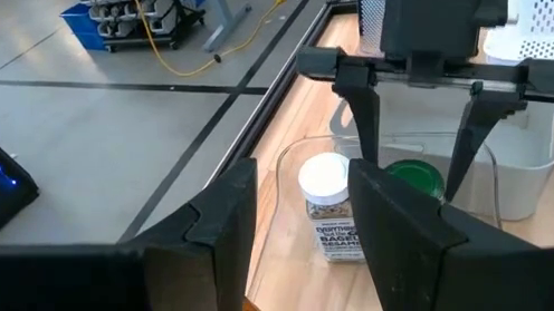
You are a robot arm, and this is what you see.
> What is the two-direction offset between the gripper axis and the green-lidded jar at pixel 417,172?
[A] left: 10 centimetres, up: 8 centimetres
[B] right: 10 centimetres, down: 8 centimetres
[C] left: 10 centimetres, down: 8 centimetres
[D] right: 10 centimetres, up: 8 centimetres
[B]
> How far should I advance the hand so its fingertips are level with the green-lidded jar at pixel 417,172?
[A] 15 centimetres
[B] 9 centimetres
[A]
